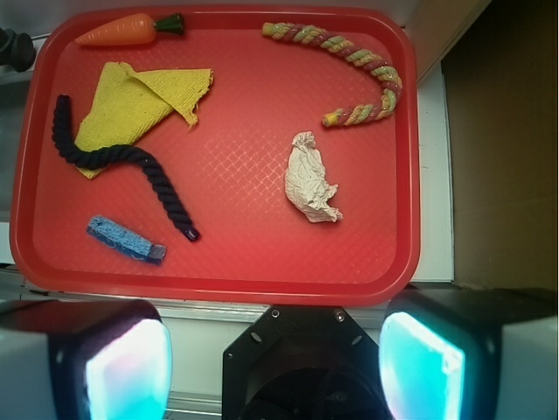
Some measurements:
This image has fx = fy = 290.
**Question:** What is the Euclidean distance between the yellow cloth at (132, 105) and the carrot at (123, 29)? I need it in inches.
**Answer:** They're about 3.3 in apart.

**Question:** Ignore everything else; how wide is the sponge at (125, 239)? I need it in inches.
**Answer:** I'd say 0.8 in.

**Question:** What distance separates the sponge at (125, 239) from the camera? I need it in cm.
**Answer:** 25.6 cm.

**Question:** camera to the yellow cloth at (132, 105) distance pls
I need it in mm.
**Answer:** 283 mm from the camera.

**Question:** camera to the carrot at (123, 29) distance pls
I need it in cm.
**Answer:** It's about 28.4 cm away.

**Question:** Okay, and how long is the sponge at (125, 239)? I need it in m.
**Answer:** I'd put the sponge at (125, 239) at 0.075 m.

